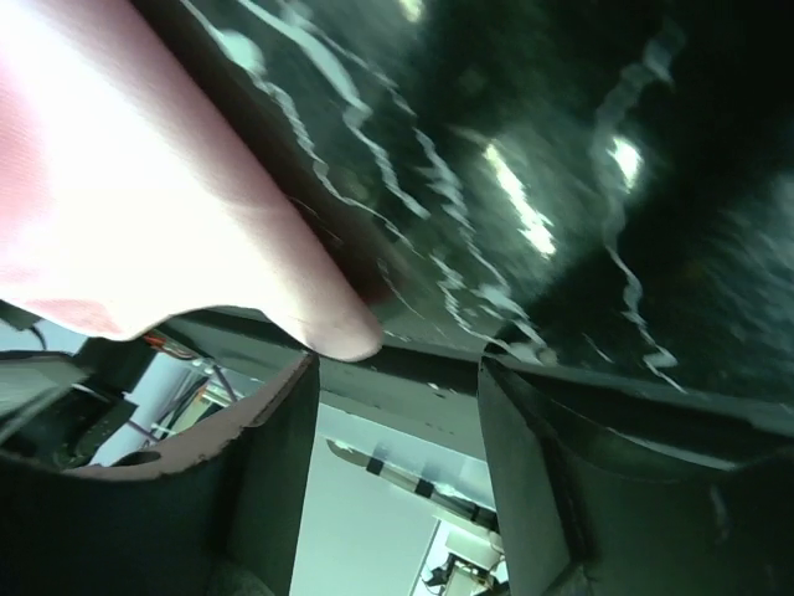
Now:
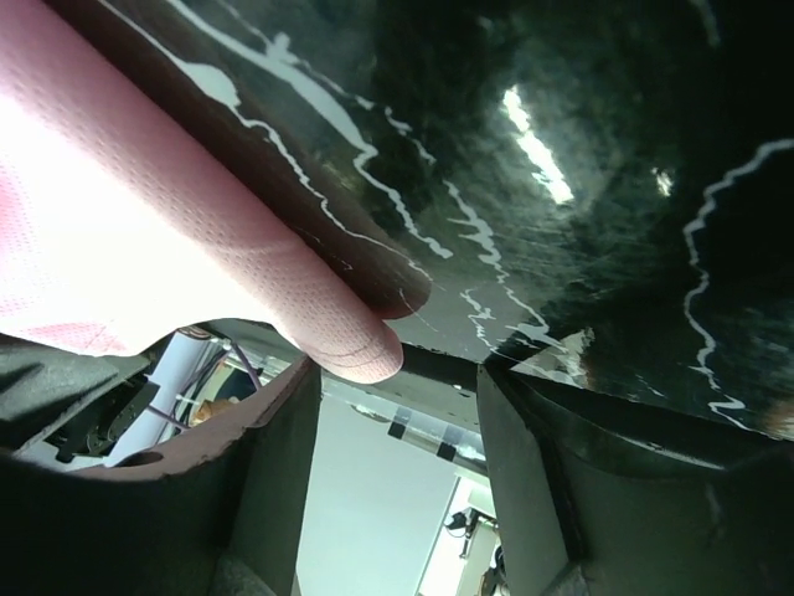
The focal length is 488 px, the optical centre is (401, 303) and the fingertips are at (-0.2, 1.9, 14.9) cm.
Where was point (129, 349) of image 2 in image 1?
[124, 332]
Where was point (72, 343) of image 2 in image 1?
[71, 320]
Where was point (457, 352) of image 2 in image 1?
[432, 337]
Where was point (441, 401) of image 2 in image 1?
[418, 409]
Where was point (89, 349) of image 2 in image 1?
[85, 328]
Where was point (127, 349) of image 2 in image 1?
[121, 332]
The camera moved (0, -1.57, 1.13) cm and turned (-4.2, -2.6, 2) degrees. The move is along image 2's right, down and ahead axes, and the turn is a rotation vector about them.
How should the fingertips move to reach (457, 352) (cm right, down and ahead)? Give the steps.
Same point in image 1: (432, 337)
Lens distortion: small
With the camera's turn undone = (432, 337) rotated by (4.2, 2.6, -2) degrees = (455, 300)
Disparity in y = 300 - 352 = -52 px
Pixels from centre = 300 - 303 = -3 px
Depth = (focal length * move down - pixels from centre * move ahead) / disparity = (488 * (-1.57) - (-3) * 1.13) / (-52) = (-766.16 - (-3.39)) / (-52) = -762.77 / (-52) = 14.7 cm
Right of the camera = (x - centre x) * depth / focal length = (457 - 401) * 14.7 / 488 = 1.7 cm
Down from the camera = (y - centre y) * depth / focal length = (352 - 303) * 14.7 / 488 = 1.5 cm
From the fingertips = (right, down, depth) - fingertips = (1.7, 1.5, 14.7) - (-0.2, 1.9, 14.9) = (1.9, -0.4, -0.2) cm
Between the fingers? yes
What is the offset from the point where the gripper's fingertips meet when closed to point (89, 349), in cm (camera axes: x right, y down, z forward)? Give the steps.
Same point in image 1: (85, 328)
Lens distortion: small
With the camera's turn undone = (85, 328) rotated by (4.2, 2.6, -2) degrees = (117, 302)
Disparity in y = 302 - 349 = -47 px
Pixels from centre = 302 - 303 = -1 px
Depth = (focal length * move down - pixels from centre * move ahead) / disparity = (488 * (-1.57) - (-1) * 1.13) / (-47) = (-766.16 - (-1.13)) / (-47) = -765.03 / (-47) = 16.3 cm
Right of the camera ≈ -10.6 cm
Down from the camera ≈ 1.6 cm
From the fingertips = (right, down, depth) - fingertips = (-10.6, 1.6, 16.3) - (-0.2, 1.9, 14.9) = (-10.4, -0.3, 1.4) cm
Between the fingers? no
